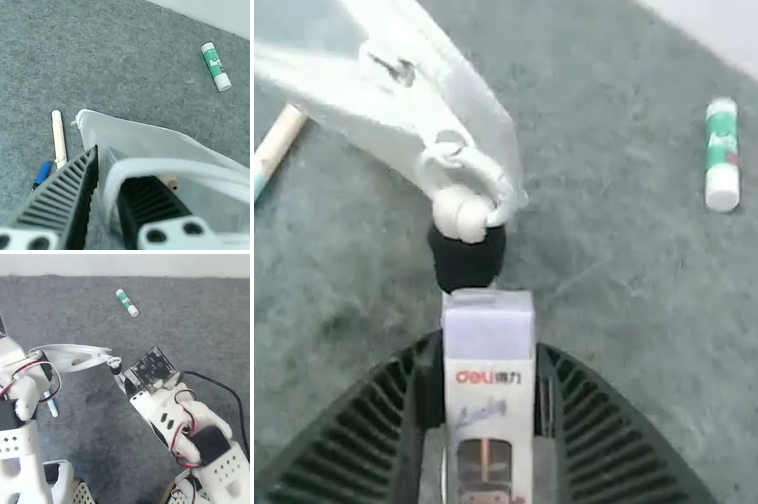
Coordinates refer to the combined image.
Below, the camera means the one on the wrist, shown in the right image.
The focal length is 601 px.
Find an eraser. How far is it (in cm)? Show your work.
Position in the image: (488, 400)
Endpoints: (445, 429), (533, 429)
Size in pixels = 533 - 445 = 88 px
Real size: about 1.8 cm
Distance from the camera = focal length * real size / size in pixels = 601 * 1.8 / 88 = 12.3 cm
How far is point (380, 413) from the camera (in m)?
0.104
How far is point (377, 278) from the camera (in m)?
0.311
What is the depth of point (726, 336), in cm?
32.5
